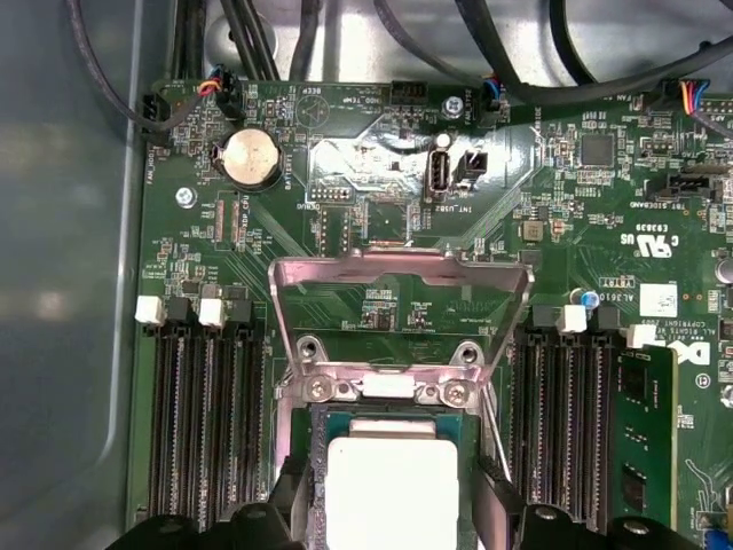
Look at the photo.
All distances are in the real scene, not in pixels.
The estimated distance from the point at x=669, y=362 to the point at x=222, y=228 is 14.7 centimetres.
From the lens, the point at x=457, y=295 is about 15.9 centimetres away.
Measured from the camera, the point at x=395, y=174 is 16.2 centimetres away.
